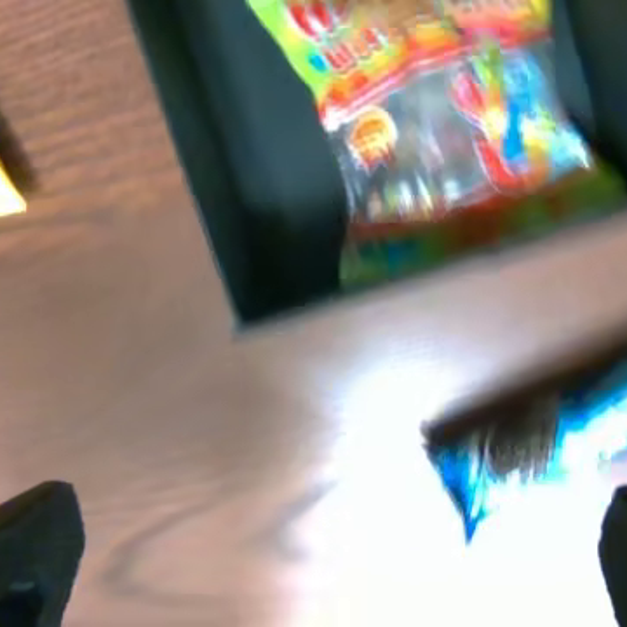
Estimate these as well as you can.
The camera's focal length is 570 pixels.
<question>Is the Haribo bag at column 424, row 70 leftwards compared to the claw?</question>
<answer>nope</answer>
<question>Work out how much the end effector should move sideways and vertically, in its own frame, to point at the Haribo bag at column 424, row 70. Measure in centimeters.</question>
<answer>4.1cm right, then 5.8cm up</answer>
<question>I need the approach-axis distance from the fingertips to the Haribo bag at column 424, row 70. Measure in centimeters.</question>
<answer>22.0cm</answer>
